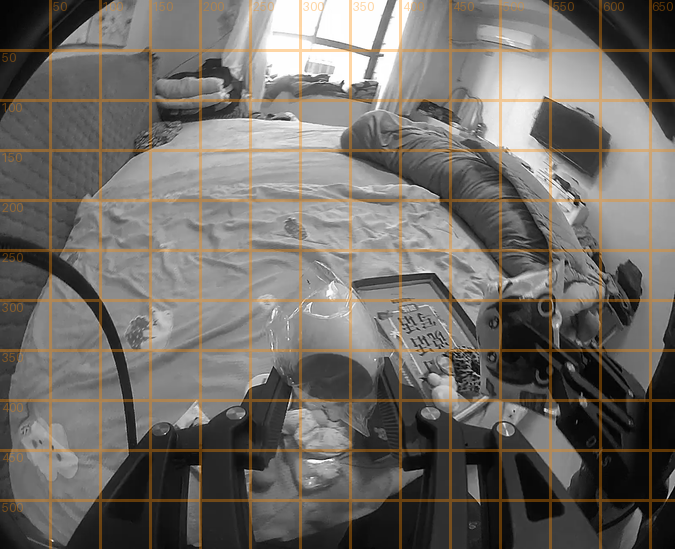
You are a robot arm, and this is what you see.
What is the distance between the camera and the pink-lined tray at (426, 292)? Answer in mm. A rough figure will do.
559
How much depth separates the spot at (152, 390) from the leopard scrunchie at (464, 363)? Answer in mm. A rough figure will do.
121
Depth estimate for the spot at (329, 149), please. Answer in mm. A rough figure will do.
1151
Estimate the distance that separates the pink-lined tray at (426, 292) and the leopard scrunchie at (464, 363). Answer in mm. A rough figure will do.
202
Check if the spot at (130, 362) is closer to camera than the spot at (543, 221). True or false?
True
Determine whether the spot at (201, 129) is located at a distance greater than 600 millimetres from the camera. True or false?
True
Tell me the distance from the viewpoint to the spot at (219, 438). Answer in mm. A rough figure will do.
64
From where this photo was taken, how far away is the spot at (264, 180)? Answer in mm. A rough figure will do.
766
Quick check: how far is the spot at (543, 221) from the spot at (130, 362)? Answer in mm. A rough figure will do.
1053
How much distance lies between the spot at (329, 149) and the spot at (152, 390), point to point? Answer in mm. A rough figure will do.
1244
